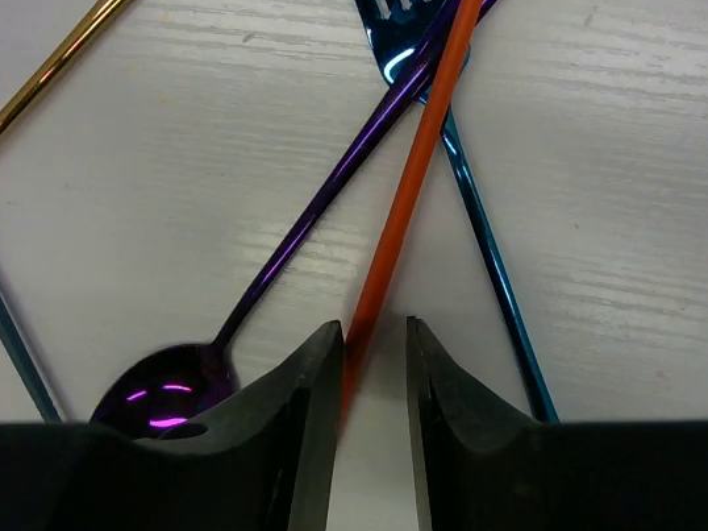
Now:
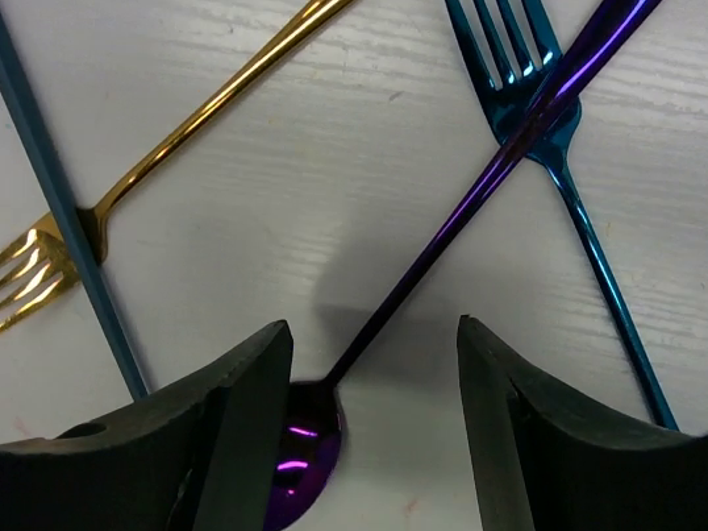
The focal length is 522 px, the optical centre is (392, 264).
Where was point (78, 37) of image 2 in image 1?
out of view
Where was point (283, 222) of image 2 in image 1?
[152, 175]
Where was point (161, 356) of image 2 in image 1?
[45, 322]
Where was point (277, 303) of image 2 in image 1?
[154, 262]
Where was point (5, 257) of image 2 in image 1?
out of view
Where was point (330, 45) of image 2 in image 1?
out of view
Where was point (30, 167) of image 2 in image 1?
out of view
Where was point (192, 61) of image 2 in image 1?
[42, 7]
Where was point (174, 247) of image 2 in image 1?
[46, 207]
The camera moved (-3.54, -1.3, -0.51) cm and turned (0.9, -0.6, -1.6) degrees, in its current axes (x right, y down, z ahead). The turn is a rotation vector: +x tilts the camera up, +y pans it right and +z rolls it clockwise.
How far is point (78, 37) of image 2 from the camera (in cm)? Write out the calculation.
Same point in image 1: out of view, so can't triangulate
Depth by eye ≈ 15.3 cm
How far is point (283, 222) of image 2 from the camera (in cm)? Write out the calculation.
Same point in image 1: (152, 175)
Lens distortion: small
With the camera's turn undone = (152, 175) rotated by (-0.9, 0.6, 1.6) degrees = (162, 177)
Shift in x = 162 - 283 = -121 px
Pixels from centre = 162 - 392 = -230 px
Depth = (focal length * move right - pixels from centre * move ahead) / shift = (522 * (-3.54) - (-230) * (-0.51)) / (-121) = (-1847.88 - 117.3) / (-121) = -1965.18 / (-121) = 16.2 cm
